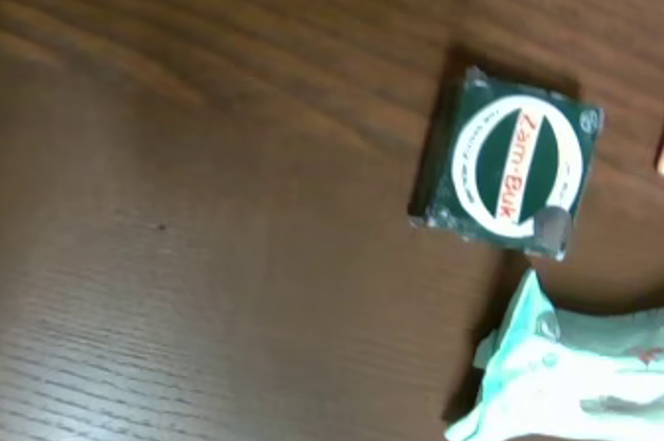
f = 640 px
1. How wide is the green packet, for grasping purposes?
64 millimetres.
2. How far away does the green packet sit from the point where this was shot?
256 millimetres.
